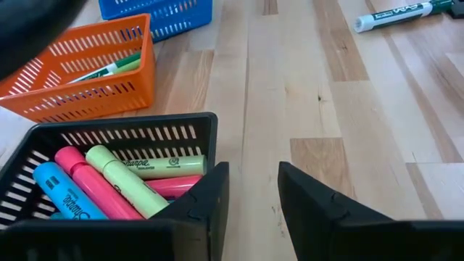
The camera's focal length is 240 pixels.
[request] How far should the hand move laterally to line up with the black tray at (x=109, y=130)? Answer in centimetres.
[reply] 10.7 centimetres left
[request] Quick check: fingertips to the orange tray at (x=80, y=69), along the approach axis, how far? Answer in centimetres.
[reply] 22.2 centimetres
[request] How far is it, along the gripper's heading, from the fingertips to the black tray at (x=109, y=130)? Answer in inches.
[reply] 3.0 inches
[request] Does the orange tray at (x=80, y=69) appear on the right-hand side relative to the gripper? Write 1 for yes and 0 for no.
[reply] 0
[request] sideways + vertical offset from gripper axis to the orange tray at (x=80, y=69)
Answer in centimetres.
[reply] 21.4 centimetres left / 2.9 centimetres up
